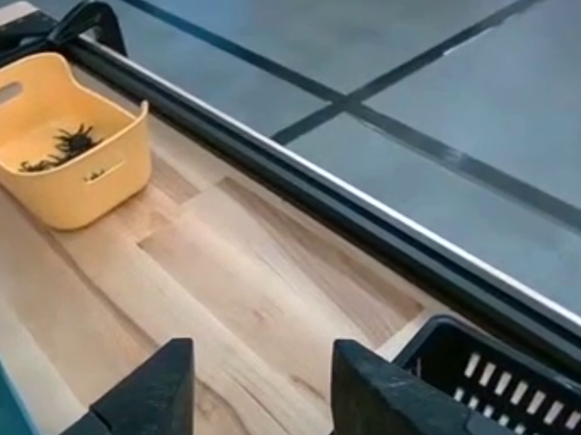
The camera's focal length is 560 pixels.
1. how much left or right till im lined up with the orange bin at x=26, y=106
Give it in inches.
6.7 inches left, more or less.
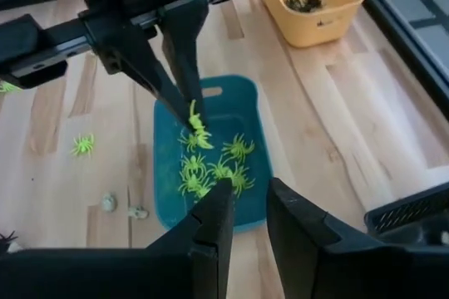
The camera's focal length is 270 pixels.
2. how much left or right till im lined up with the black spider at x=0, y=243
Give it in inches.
9.5 inches left, more or less.
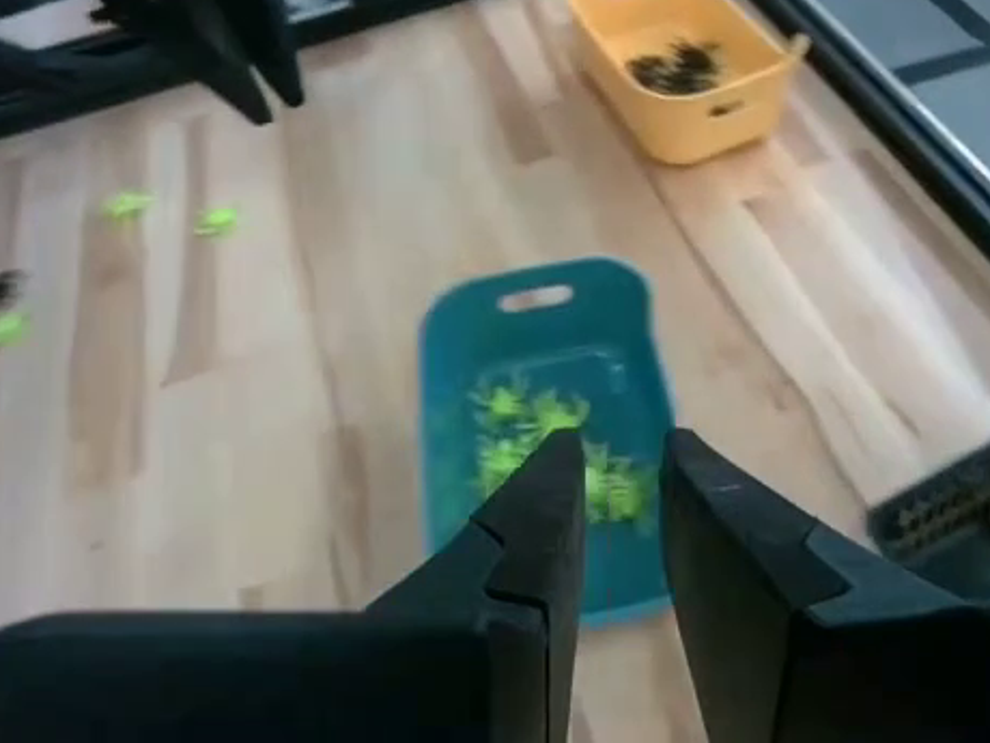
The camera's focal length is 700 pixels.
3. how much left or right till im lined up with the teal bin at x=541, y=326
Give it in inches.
1.0 inches left, more or less.
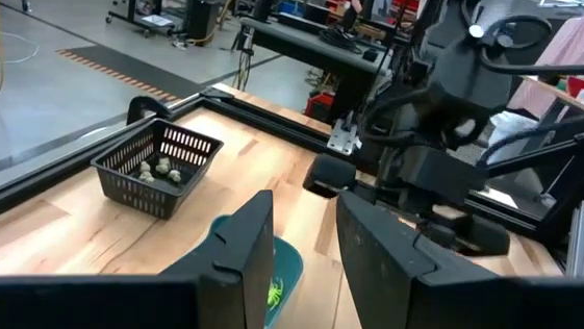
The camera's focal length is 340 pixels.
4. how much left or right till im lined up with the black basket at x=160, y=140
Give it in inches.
7.3 inches left, more or less.
